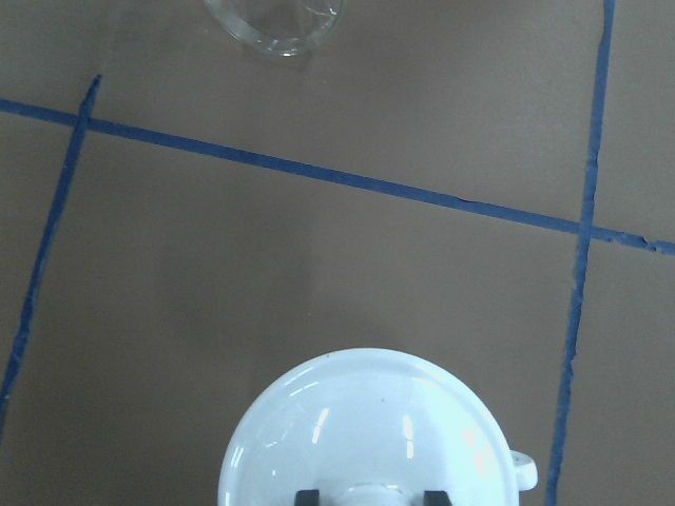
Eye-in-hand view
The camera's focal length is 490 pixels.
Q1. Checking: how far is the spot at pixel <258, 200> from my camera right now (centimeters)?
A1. 37.6 centimeters

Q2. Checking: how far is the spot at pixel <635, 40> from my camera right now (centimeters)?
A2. 41.1 centimeters

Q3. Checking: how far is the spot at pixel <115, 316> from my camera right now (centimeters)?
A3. 35.8 centimeters

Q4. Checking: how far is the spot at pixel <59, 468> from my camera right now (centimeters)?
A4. 34.2 centimeters

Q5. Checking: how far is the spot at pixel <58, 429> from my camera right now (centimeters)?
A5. 34.5 centimeters

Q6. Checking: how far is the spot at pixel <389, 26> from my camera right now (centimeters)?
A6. 40.2 centimeters

